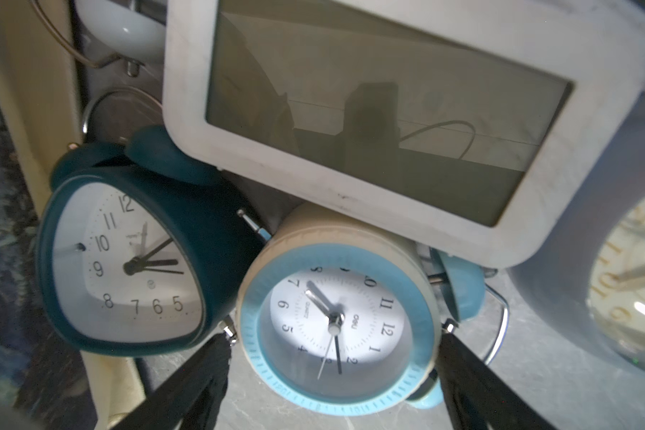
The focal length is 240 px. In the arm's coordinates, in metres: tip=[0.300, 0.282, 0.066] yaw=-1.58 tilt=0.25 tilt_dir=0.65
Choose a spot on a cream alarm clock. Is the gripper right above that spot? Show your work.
Cream alarm clock: at (337, 319)
Where the gripper would land: (337, 333)
Error right in the picture ≈ 0.000 m
Error up in the picture ≈ 0.005 m
Picture right, in the arm's axes = (cos(yaw), sin(yaw)) = (cos(-1.58), sin(-1.58)) = (-0.009, -1.000)
Picture up, in the arm's axes = (-sin(yaw), cos(yaw)) = (1.000, -0.009)
Move = error right × picture right + error up × picture up = 0.000 × (-0.009, -1.000) + 0.005 × (1.000, -0.009) = (0.005, 0.000) m
Target = tip + move = (0.300, 0.282) + (0.005, 0.000) = (0.305, 0.282) m
Distance to move = √(0.005² + 0.000²) = 0.005 m
Lined up (within 0.02 m)? 0.005 < 0.02, so yes
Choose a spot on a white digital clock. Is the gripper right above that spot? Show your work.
White digital clock: at (369, 123)
Where the gripper would land: (337, 333)
Error right in the picture ≈ 0.010 m
Error up in the picture ≈ 0.079 m
Picture right, in the arm's axes = (cos(yaw), sin(yaw)) = (cos(-1.58), sin(-1.58)) = (-0.009, -1.000)
Picture up, in the arm's axes = (-sin(yaw), cos(yaw)) = (1.000, -0.009)
Move = error right × picture right + error up × picture up = 0.010 × (-0.009, -1.000) + 0.079 × (1.000, -0.009) = (0.079, -0.011) m
Target = tip + move = (0.300, 0.282) + (0.079, -0.011) = (0.379, 0.271) m
Distance to move = √(0.079² + (-0.011)²) = 0.080 m
Lined up (within 0.02 m)? 0.080 ≥ 0.02, so no
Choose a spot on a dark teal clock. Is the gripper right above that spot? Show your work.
Dark teal clock: at (123, 261)
Where the gripper would land: (337, 333)
Error right in the picture ≈ -0.100 m
Error up in the picture ≈ 0.022 m
Picture right, in the arm's axes = (cos(yaw), sin(yaw)) = (cos(-1.58), sin(-1.58)) = (-0.009, -1.000)
Picture up, in the arm's axes = (-sin(yaw), cos(yaw)) = (1.000, -0.009)
Move = error right × picture right + error up × picture up = -0.100 × (-0.009, -1.000) + 0.022 × (1.000, -0.009) = (0.023, 0.100) m
Target = tip + move = (0.300, 0.282) + (0.023, 0.100) = (0.323, 0.382) m
Distance to move = √(0.023² + 0.100²) = 0.103 m
Lined up (within 0.02 m)? 0.103 ≥ 0.02, so no
